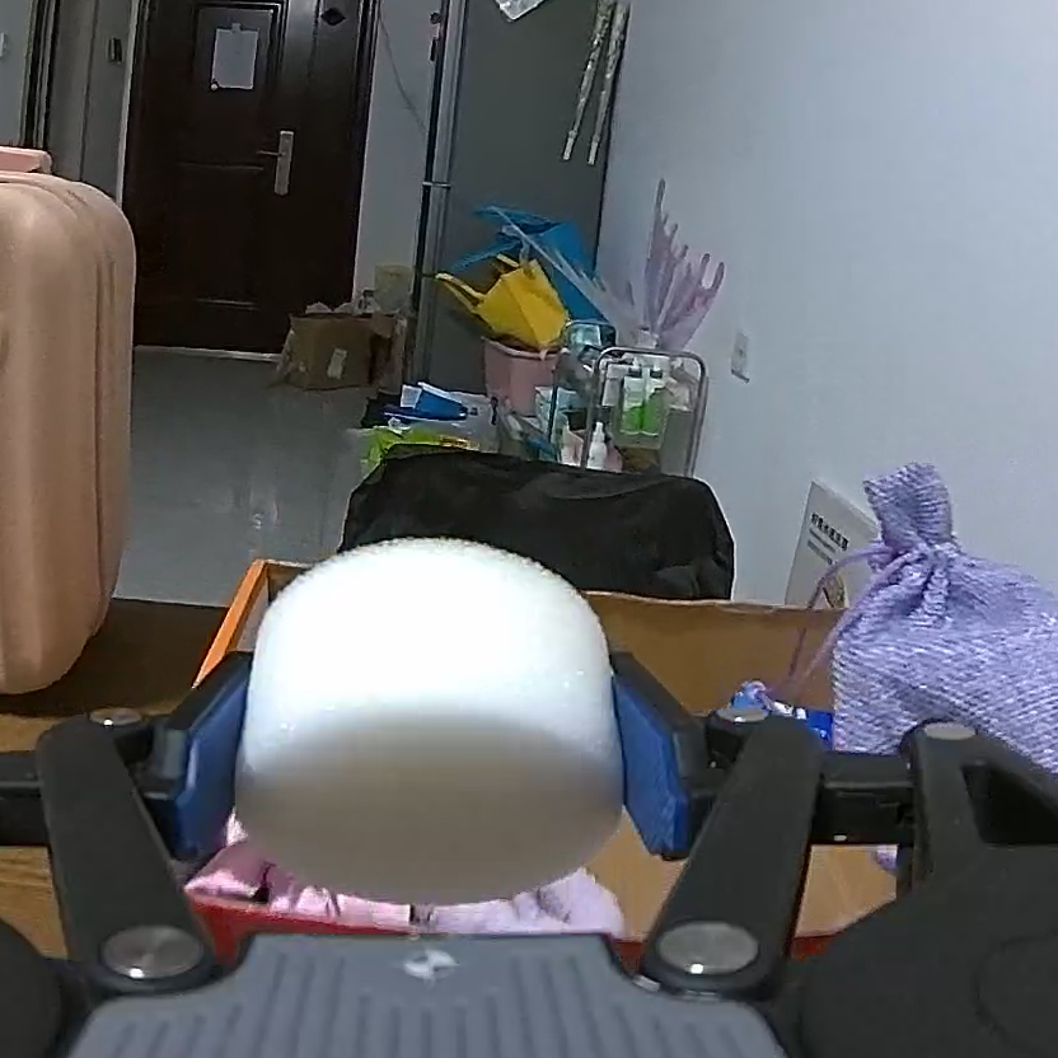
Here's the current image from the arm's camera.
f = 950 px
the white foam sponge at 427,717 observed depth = 117 mm
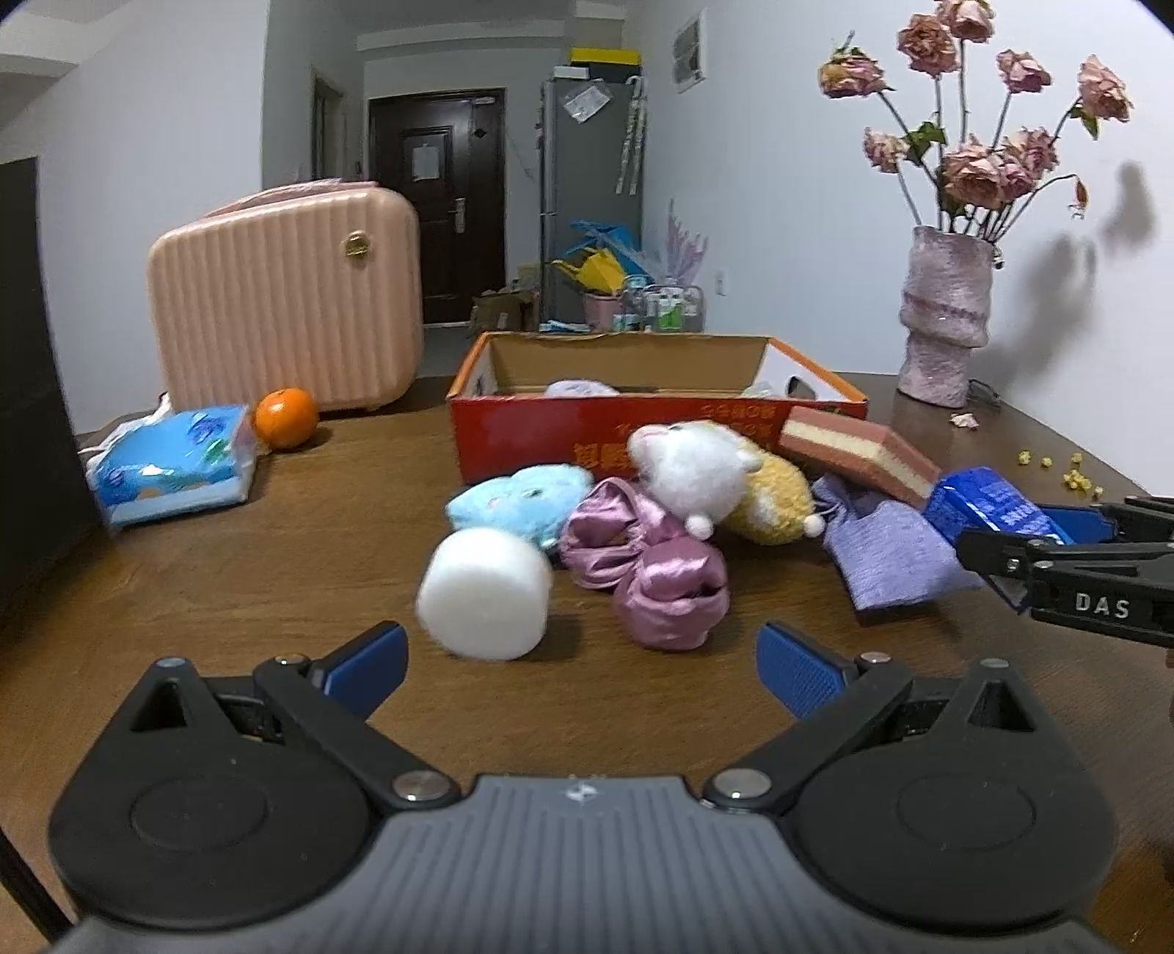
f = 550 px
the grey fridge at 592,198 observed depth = 2763 mm
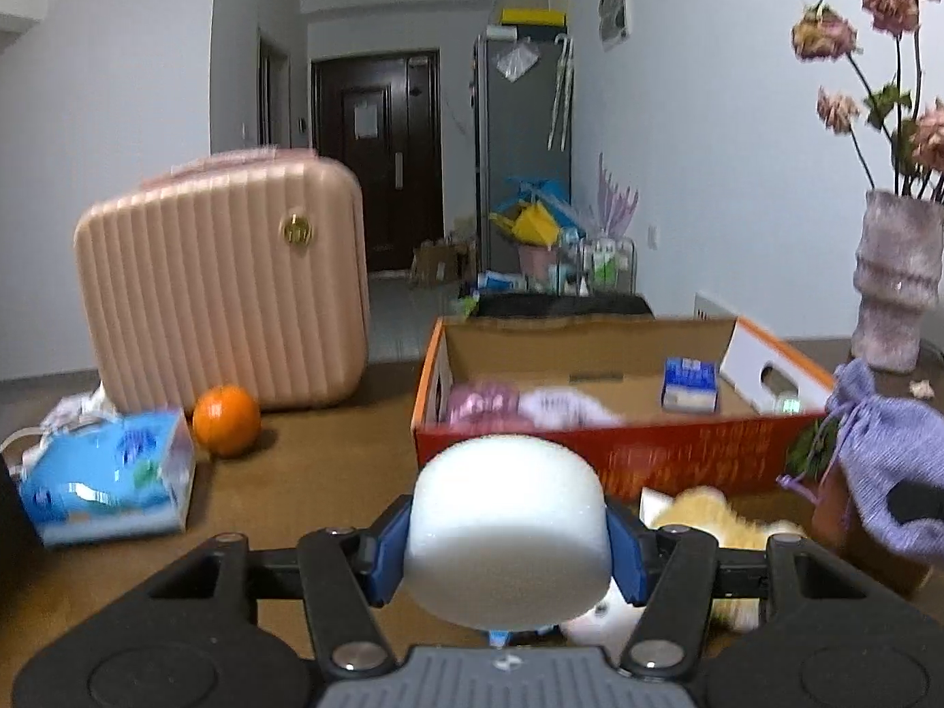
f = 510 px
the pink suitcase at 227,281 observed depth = 405 mm
